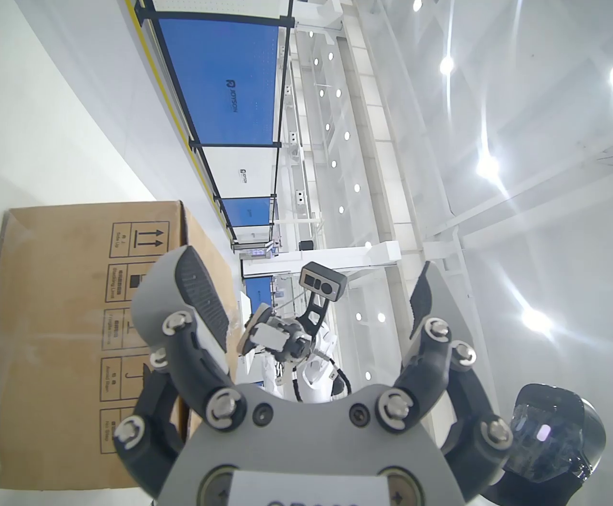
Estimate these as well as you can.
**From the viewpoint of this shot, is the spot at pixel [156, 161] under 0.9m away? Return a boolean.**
False

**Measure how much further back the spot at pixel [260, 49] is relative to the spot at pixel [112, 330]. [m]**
1.75m.

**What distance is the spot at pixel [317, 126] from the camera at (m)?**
9.34m.

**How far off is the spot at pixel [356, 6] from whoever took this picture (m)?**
7.61m.

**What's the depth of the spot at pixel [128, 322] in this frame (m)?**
0.18m.

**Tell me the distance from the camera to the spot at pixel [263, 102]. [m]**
2.46m.

